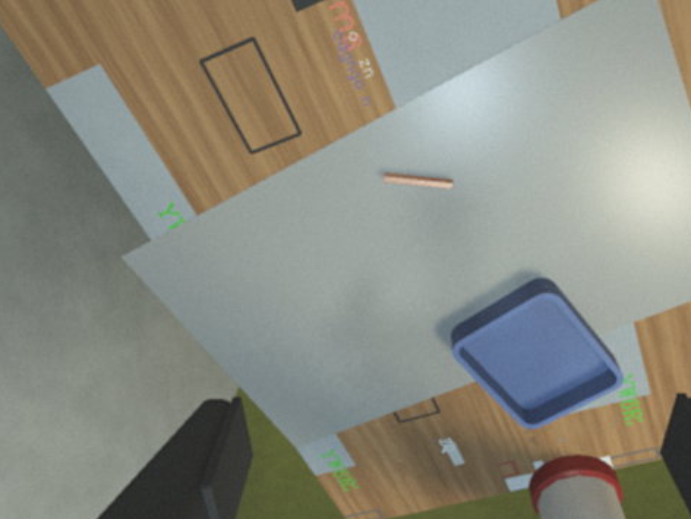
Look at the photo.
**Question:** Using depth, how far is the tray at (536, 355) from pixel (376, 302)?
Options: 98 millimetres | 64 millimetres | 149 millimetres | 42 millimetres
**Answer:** 149 millimetres

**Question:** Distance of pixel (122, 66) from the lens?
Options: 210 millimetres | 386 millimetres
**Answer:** 386 millimetres

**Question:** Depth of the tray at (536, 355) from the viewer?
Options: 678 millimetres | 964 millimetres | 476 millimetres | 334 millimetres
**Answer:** 476 millimetres

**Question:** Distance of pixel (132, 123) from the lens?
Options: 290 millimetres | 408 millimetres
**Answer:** 408 millimetres

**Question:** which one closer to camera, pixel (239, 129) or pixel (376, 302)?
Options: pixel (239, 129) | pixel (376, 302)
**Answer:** pixel (239, 129)

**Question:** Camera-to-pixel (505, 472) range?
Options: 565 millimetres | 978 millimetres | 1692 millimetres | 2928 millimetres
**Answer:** 565 millimetres

